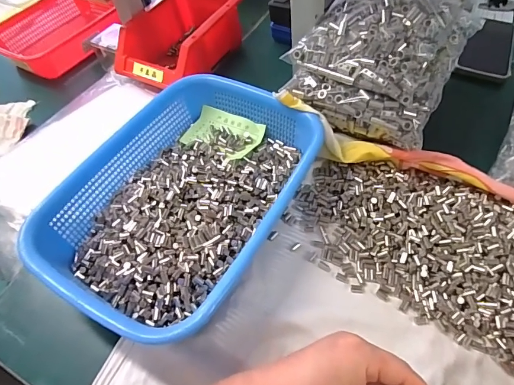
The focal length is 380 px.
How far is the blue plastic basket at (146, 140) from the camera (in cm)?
40.3
